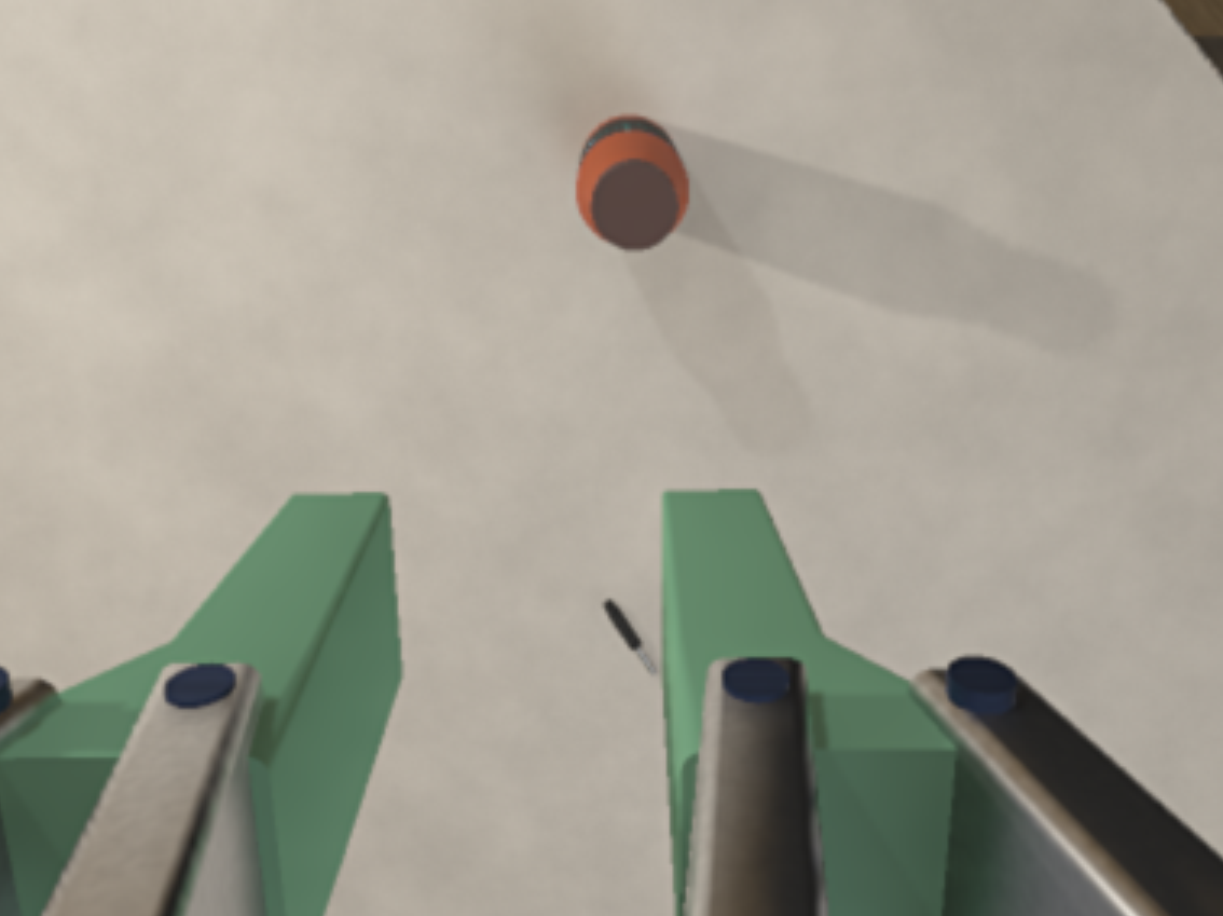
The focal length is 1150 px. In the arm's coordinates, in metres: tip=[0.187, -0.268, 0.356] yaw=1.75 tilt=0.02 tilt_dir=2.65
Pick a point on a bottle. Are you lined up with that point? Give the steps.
Bottle: pixel (632, 182)
Where the gripper would land: (586, 168)
Offset right in the image ≈ 0.016 m
Offset up in the image ≈ -0.002 m
Image right, in the arm's axes = (cos(yaw), sin(yaw)) = (cos(1.75), sin(1.75)) = (-0.178, 0.984)
Image up, in the arm's axes = (-sin(yaw), cos(yaw)) = (-0.984, -0.178)
Move = offset right × image right + offset up × image up = 0.016 × (-0.178, 0.984) + (-0.002) × (-0.984, -0.178) = (-0.001, 0.016) m
New position = tip + move = (0.187, -0.268) + (-0.001, 0.016) = (0.186, -0.252) m
Distance to move = √((-0.001)² + 0.016²) = 0.016 m
Lined up (within 0.02 m)? 0.016 < 0.02, so yes
